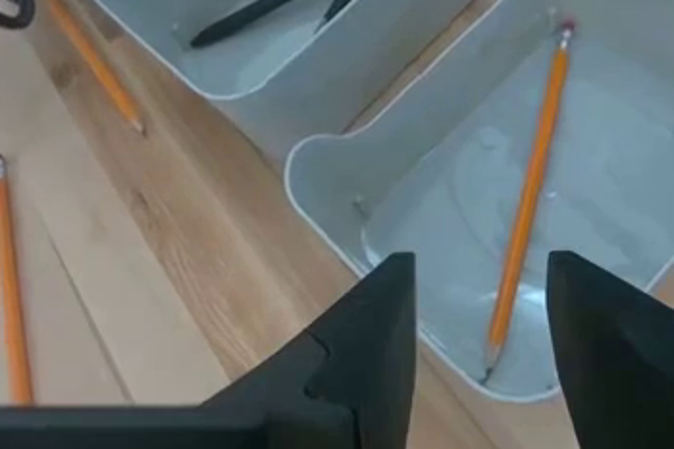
From the hand's current position, the thin orange wooden pencil seen at (x=62, y=16) is to the left.
The camera is separated from the thin orange wooden pencil seen at (x=62, y=16) by 42.9 centimetres.
